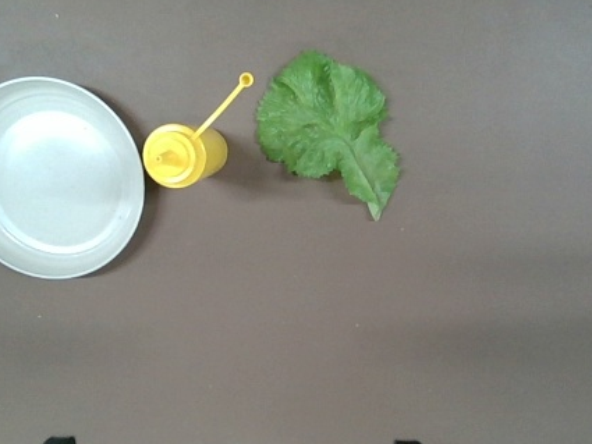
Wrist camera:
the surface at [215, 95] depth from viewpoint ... 53 cm
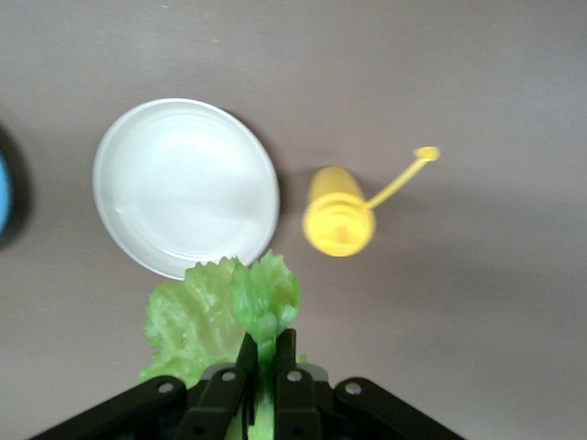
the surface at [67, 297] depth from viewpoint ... 46 cm
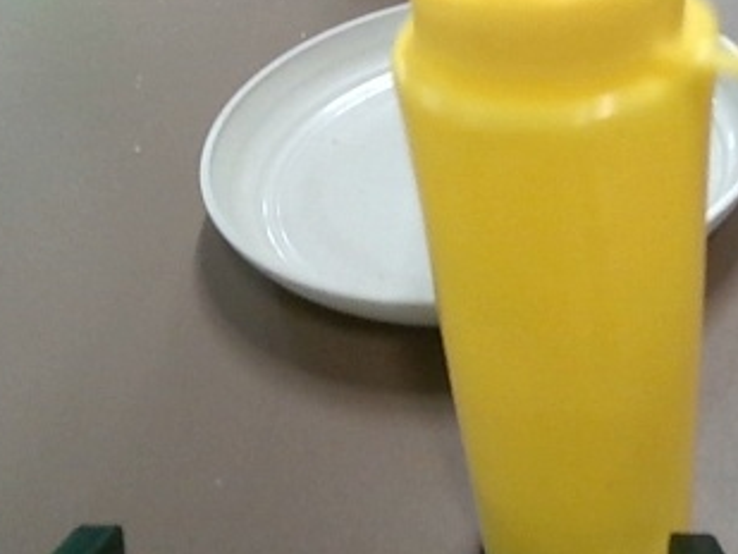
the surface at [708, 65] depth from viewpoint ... 12 cm
